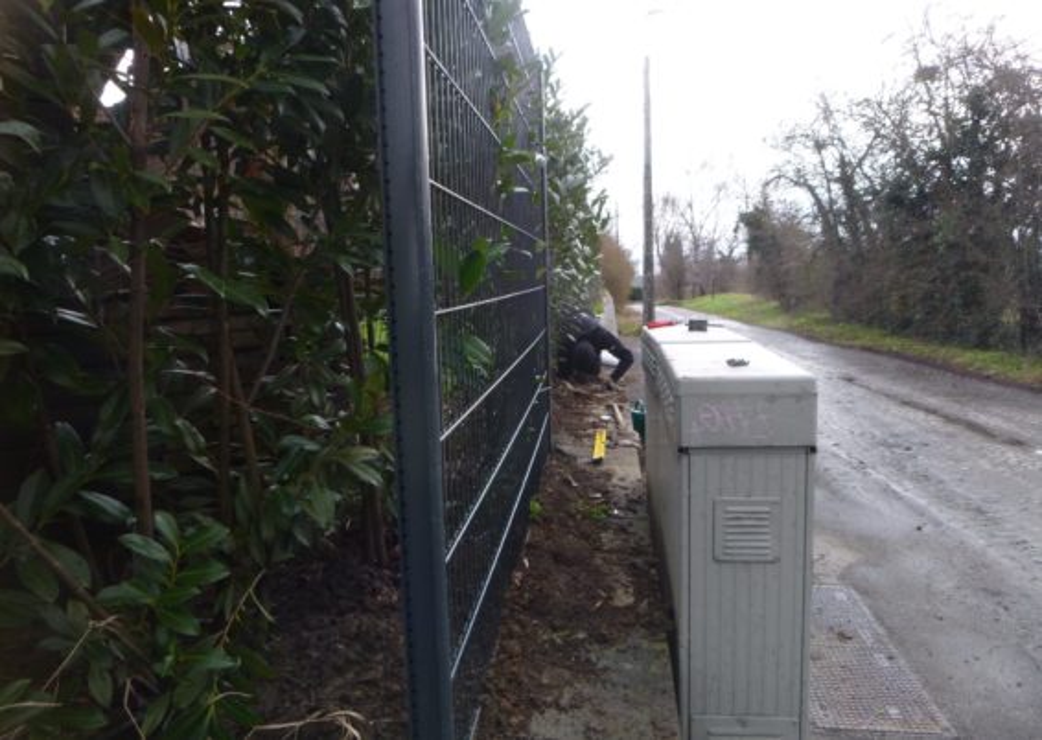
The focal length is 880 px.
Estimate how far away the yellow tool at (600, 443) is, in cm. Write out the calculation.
Edges: (601, 428), (598, 462)
Actual span across the line of sight: about 29.3 cm
Apparent span = sqrt((601 - 598)^2 + (462 - 428)^2) = 34 px
Distance = focal length * actual span / apparent span = 880 * 29.3 / 34 = 758.4 cm
